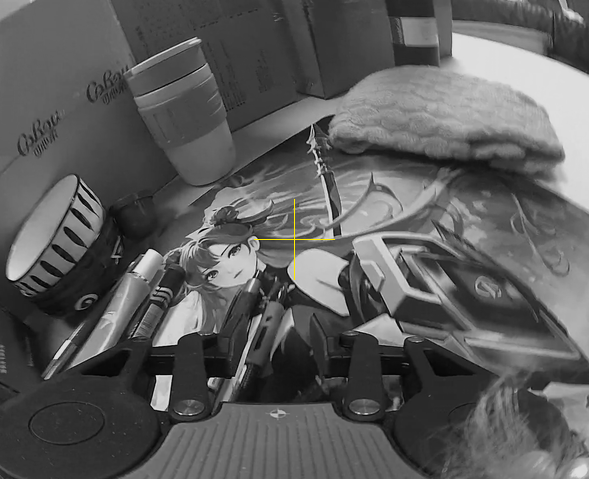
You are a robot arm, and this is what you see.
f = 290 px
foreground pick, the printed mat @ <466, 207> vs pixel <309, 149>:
the printed mat @ <466, 207>
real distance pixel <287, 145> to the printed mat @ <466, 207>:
20.2 cm
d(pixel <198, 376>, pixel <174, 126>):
24.0 cm
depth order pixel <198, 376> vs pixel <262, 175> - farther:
pixel <262, 175>
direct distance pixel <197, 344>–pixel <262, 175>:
22.4 cm
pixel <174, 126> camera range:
24.4 cm
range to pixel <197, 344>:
8.9 cm
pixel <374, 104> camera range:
26.1 cm
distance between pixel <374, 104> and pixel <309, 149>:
8.4 cm
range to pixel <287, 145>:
32.3 cm
